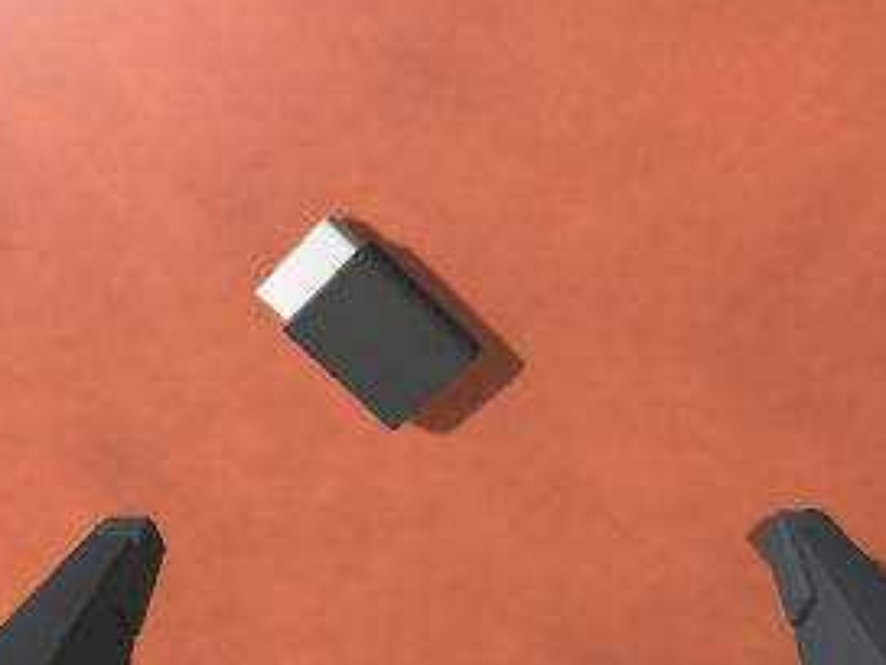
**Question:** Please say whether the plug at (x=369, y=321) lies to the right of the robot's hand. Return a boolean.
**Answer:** False

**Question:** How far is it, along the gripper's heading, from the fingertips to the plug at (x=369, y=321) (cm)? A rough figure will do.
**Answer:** 8 centimeters.

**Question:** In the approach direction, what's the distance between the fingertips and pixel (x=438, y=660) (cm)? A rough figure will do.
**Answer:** 5 centimeters.

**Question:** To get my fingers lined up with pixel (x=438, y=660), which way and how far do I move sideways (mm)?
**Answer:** 11 millimeters left.

